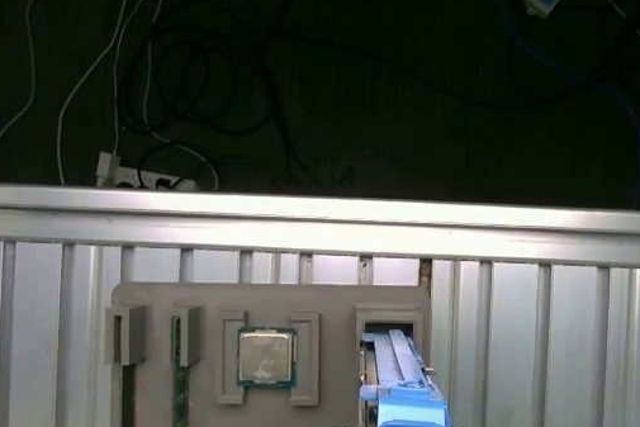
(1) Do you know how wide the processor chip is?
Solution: 36 mm
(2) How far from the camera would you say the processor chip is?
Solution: 313 mm
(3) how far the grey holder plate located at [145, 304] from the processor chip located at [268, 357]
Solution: 89 mm
